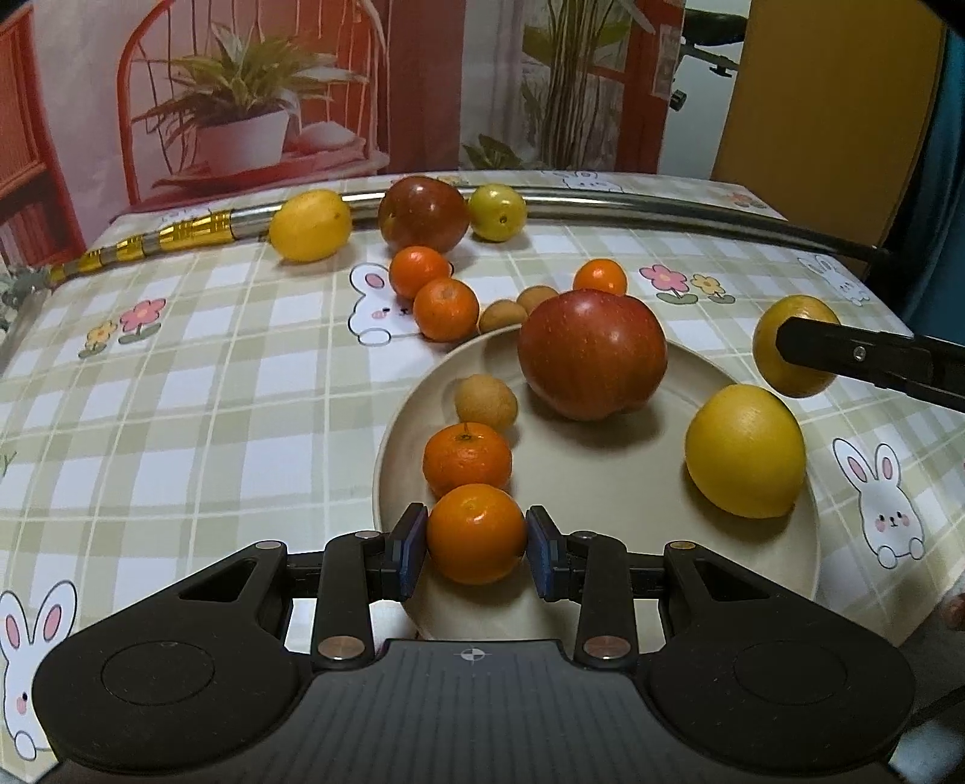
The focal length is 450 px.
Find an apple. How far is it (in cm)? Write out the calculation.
Position in the image: (591, 350)
Edges: (573, 291), (612, 414)
Size in the image = √((612 − 573)² + (414 − 291)²) = 129 px
True size ≈ 5.6 cm
Depth = focal length × true size / size in the image = 450 × 5.6 / 129 = 19.5 cm
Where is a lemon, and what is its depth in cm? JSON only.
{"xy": [745, 442], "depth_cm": 15.5}
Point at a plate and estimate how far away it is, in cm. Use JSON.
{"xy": [614, 477], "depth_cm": 19.6}
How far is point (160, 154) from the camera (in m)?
0.470
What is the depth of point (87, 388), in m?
0.218
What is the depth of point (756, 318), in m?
0.302
